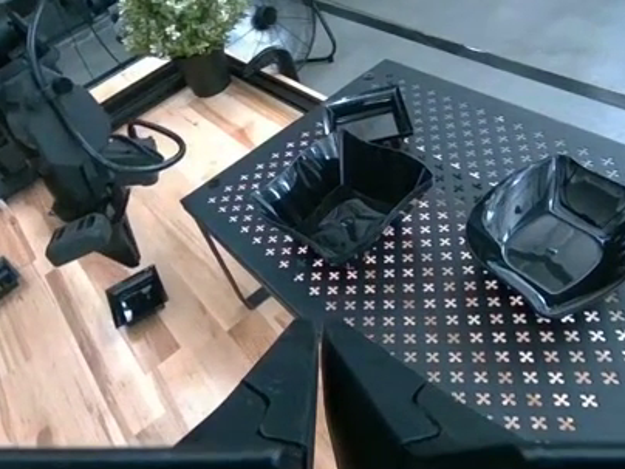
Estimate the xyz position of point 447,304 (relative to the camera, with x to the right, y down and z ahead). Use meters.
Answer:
(0.075, 0.039, 0.287)

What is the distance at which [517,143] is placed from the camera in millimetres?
358

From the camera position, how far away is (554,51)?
211.2 cm

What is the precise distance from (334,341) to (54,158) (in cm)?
35.2

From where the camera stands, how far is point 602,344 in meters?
0.252

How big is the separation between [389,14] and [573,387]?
106.88 inches

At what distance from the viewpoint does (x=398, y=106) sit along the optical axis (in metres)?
0.390

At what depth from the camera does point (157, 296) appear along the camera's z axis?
52.8cm

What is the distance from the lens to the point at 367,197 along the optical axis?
1.138 ft

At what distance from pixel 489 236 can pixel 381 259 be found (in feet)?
0.224

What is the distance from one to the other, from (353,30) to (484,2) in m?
0.635

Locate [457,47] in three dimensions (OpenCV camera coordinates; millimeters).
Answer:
(637, -830, 2302)

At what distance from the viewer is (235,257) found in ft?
1.140

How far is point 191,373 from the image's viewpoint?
0.467m

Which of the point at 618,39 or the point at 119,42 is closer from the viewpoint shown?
the point at 618,39

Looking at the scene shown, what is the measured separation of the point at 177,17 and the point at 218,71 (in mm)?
128

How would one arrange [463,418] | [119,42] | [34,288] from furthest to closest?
1. [119,42]
2. [34,288]
3. [463,418]

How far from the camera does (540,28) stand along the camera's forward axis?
224.8 cm

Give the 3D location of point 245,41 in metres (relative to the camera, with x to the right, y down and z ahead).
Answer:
(-0.297, -0.841, 2.195)

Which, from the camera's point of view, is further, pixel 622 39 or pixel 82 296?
pixel 622 39

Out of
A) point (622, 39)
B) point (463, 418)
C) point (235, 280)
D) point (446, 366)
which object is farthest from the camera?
point (622, 39)

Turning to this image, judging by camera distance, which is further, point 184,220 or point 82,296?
point 184,220

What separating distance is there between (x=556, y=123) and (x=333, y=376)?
0.333m
